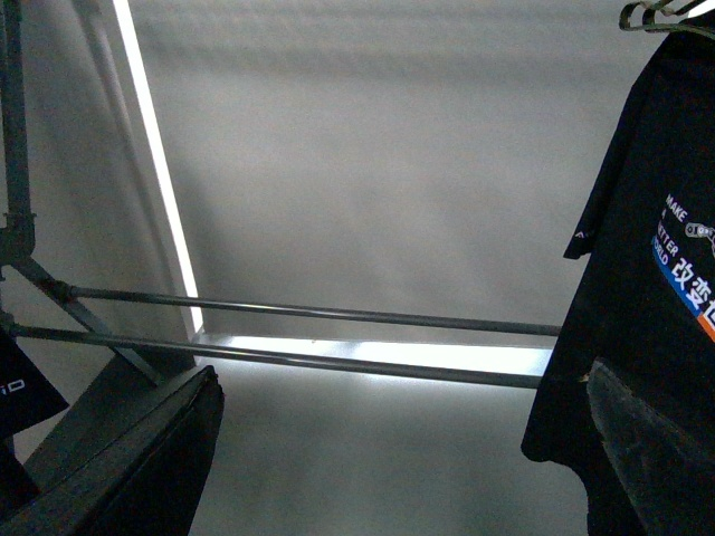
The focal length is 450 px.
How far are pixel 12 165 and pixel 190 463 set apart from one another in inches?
50.40

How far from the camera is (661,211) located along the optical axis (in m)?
0.566

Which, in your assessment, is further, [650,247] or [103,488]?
[650,247]

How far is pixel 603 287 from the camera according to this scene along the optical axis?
0.641 meters

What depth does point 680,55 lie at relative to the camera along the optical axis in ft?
1.698

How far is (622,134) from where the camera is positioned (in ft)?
1.942

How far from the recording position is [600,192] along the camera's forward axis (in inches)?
24.89

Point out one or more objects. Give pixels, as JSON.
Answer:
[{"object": "wire coat hanger", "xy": [655, 12]}]

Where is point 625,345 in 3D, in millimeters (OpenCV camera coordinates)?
(386, 105, 639)

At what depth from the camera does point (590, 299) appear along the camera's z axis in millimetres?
655

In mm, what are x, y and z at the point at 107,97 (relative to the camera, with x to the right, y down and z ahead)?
(-743, -522, 1308)

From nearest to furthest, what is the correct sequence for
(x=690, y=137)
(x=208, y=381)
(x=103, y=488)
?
(x=103, y=488), (x=208, y=381), (x=690, y=137)

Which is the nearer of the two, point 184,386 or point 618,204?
point 184,386

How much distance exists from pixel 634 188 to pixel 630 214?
36mm

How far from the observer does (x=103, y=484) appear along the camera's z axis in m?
0.066

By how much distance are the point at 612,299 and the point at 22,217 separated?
4.221 feet

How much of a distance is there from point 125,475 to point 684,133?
643 mm

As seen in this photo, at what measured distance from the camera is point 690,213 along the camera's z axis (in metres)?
0.515
